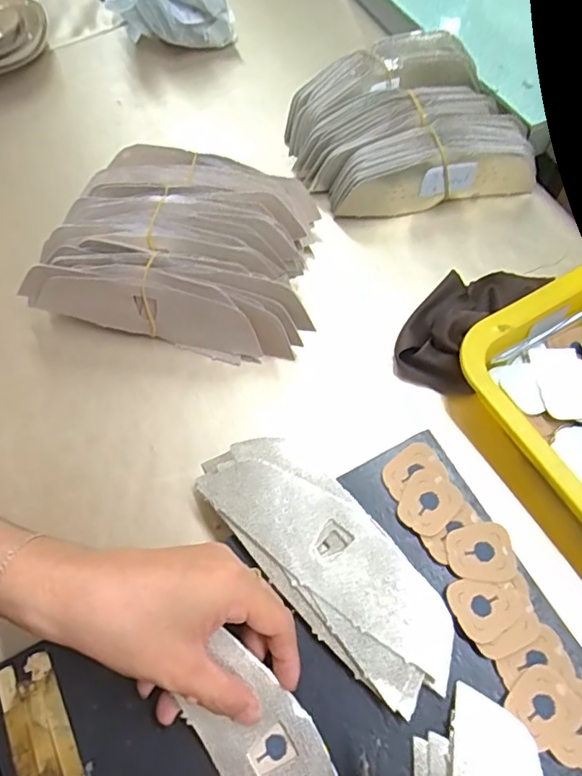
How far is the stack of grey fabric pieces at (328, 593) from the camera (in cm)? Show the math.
Edge pixels: (232, 445), (445, 695)
Real size ≈ 19.3 cm
Size in the image = √((445 - 232)² + (695 - 445)²) = 328 px
Focal length ≈ 540 px
Distance = focal length · real size / size in the image = 540 · 19.3 / 328 = 31.8 cm
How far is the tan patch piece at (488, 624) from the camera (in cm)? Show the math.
Edge pixels: (447, 603), (525, 603)
Real size ≈ 4.4 cm
Size in the image = 525 - 447 = 78 px
Distance = focal length · real size / size in the image = 540 · 4.4 / 78 = 30.5 cm
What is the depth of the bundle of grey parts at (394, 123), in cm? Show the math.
Edge pixels: (285, 142), (531, 144)
Real size ≈ 21.7 cm
Size in the image = √((531 - 285)² + (144 - 142)²) = 246 px
Distance = focal length · real size / size in the image = 540 · 21.7 / 246 = 47.6 cm
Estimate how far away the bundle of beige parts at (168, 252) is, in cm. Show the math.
Edge pixels: (40, 254), (314, 329)
Real size ≈ 22.2 cm
Size in the image = √((314 - 40)² + (329 - 254)²) = 284 px
Distance = focal length · real size / size in the image = 540 · 22.2 / 284 = 42.2 cm
